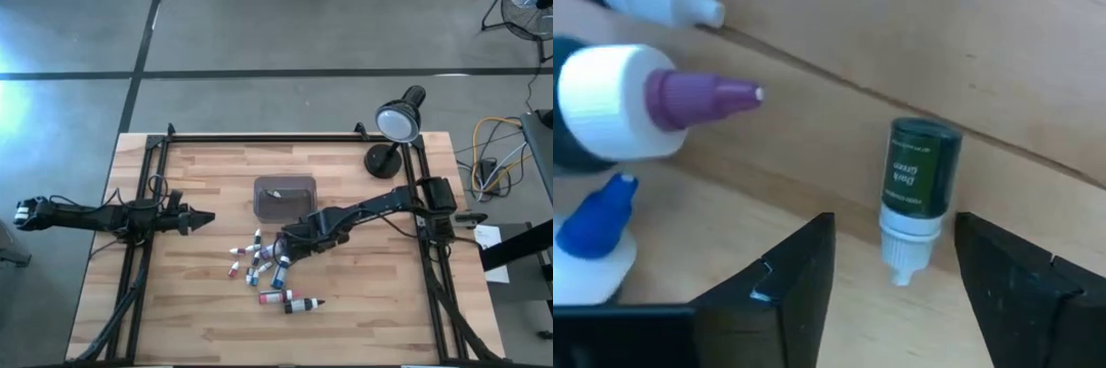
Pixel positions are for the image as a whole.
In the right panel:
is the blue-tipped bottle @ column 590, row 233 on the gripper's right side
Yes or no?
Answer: no
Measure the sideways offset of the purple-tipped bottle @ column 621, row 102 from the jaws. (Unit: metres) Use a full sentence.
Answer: In the left-right direction, the purple-tipped bottle @ column 621, row 102 is displaced from the claw by 0.067 metres to the left.
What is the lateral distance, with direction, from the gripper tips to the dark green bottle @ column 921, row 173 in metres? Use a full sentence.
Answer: The left/right displacement of the dark green bottle @ column 921, row 173 relative to the tool tip is 0.002 metres to the right.
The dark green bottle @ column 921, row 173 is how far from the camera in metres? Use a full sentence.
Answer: The range from the camera to the dark green bottle @ column 921, row 173 is 0.087 metres.
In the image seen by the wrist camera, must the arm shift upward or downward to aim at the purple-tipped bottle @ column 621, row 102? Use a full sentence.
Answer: Aiming the end effector at the purple-tipped bottle @ column 621, row 102 requires, in the camera image, a move up.
